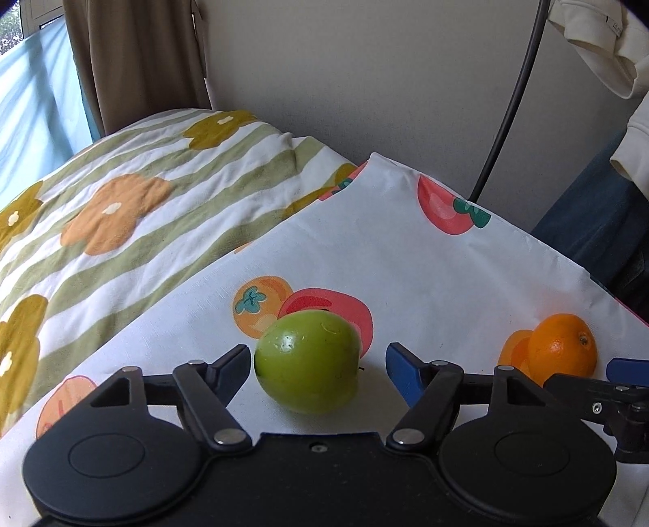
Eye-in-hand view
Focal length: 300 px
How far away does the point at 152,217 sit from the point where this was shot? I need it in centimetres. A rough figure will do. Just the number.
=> 53
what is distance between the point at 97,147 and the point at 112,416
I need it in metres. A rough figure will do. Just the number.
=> 1.04
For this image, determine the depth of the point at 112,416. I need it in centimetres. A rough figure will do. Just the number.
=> 6
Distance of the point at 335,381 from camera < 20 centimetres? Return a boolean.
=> true
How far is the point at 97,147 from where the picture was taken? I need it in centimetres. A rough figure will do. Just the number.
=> 71
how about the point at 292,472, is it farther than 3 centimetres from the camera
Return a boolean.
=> true
